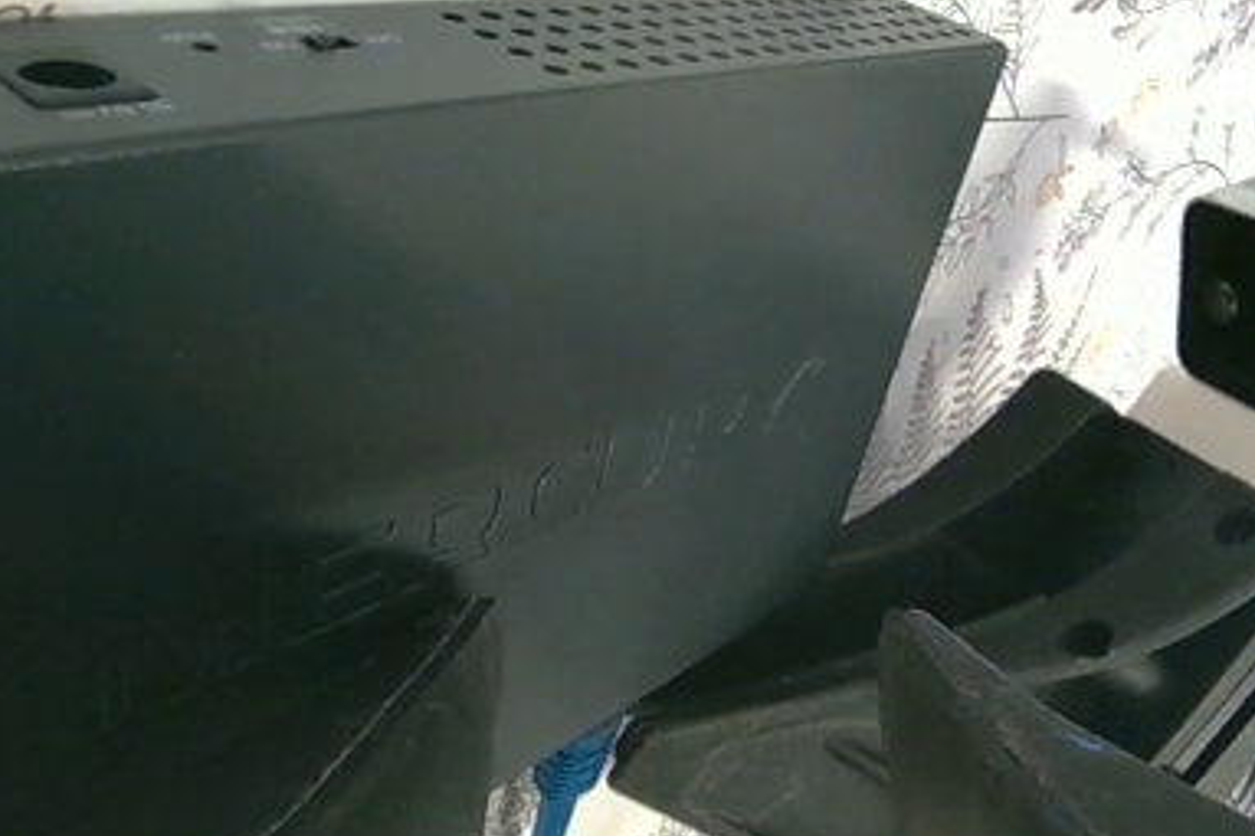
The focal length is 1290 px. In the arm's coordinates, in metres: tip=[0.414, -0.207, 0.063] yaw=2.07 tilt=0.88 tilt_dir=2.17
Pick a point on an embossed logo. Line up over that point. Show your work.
Embossed logo: at (558, 496)
Going straight down, the gripper lands at: (563, 549)
Error right in the picture: about -0.001 m
Error up in the picture: about 0.009 m
Picture right, in the arm's axes = (cos(yaw), sin(yaw)) = (cos(2.07), sin(2.07)) = (-0.479, 0.878)
Picture up, in the arm's axes = (-sin(yaw), cos(yaw)) = (-0.878, -0.479)
Move = error right * picture right + error up * picture up = -0.001 * (-0.479, 0.878) + 0.009 * (-0.878, -0.479) = (-0.007, -0.005) m
Goal = tip + move = (0.414, -0.207) + (-0.007, -0.005) = (0.407, -0.212) m
Length of the move = sqrt((-0.007)^2 + (-0.005)^2) = 0.009 m
Lined up to begin with (within 0.02 m)? 0.009 < 0.02, so yes
